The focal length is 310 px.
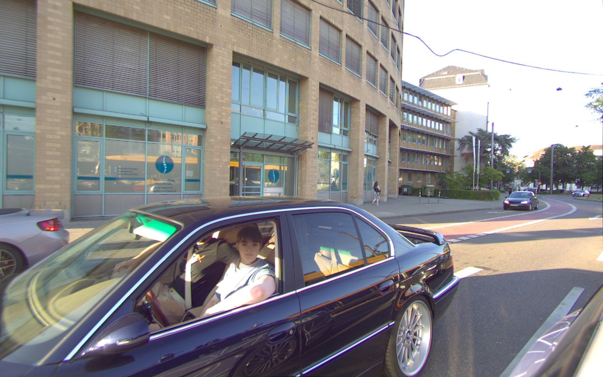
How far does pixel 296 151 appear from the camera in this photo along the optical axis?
16.1 meters

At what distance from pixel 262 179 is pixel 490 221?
10.8 metres

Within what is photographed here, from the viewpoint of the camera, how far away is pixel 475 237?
31.1 ft

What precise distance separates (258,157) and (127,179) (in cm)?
610

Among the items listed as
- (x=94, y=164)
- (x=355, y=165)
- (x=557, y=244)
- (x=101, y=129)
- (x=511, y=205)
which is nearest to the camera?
(x=557, y=244)

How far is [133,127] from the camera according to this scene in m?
11.8

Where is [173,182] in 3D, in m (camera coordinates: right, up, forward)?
(-5.03, 0.09, 12.70)

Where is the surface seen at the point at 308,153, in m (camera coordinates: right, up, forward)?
(0.61, 1.60, 16.62)

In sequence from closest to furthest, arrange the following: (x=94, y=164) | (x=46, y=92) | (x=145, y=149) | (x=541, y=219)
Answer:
(x=46, y=92), (x=94, y=164), (x=145, y=149), (x=541, y=219)

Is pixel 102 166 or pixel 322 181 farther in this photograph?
pixel 322 181

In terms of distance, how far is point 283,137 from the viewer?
1434 centimetres

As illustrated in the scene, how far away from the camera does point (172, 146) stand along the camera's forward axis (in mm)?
12568

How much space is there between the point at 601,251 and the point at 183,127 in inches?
540

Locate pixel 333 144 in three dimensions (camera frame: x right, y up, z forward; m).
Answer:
(2.19, 2.36, 19.02)

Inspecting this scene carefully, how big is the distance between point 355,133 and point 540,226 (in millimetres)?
11345

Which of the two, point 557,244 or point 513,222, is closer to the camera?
point 557,244

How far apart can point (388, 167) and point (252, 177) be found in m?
14.0

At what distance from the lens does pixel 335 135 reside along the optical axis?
1966 centimetres

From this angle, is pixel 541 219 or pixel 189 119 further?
pixel 541 219

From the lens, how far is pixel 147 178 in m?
12.1

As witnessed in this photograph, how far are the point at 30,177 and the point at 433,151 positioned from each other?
5457cm

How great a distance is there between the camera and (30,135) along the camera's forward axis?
10.0 m

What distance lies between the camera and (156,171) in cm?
1225
